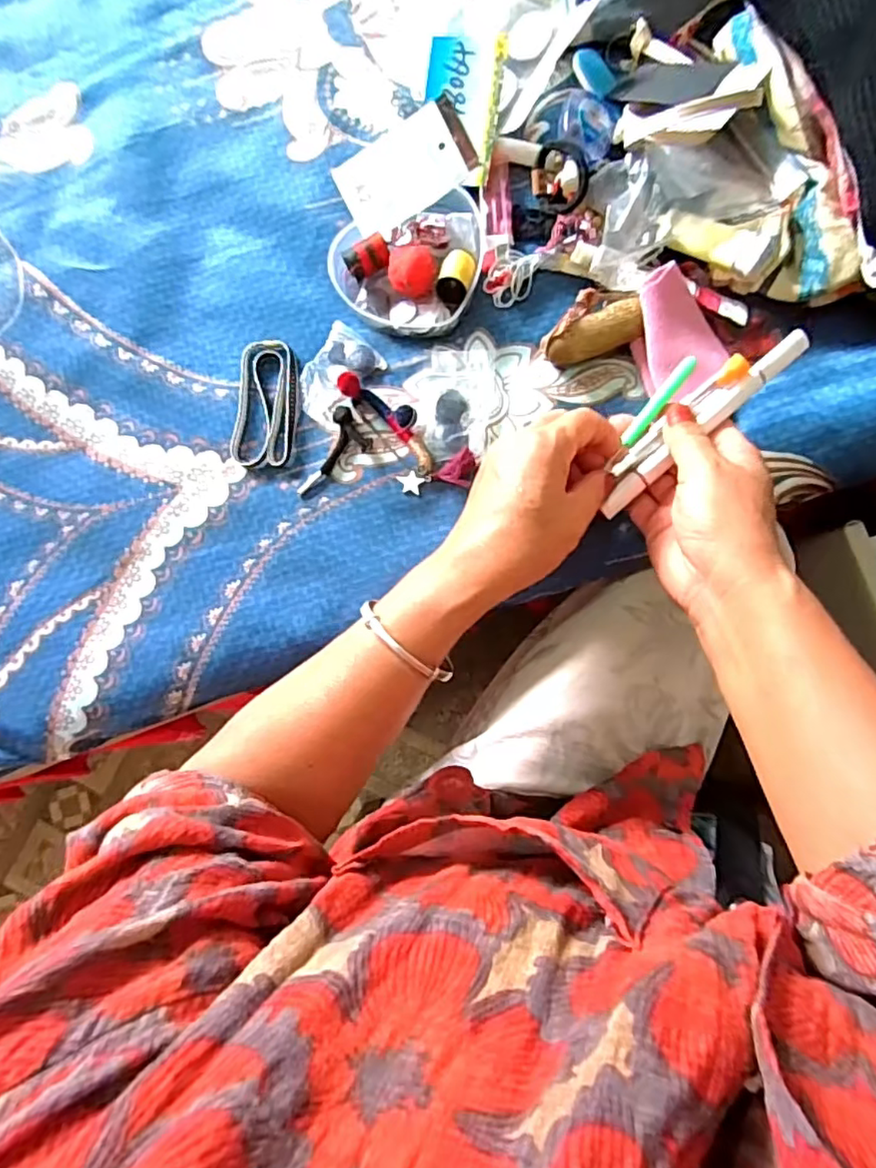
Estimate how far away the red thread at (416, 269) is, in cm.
39.9
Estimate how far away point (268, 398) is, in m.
0.41
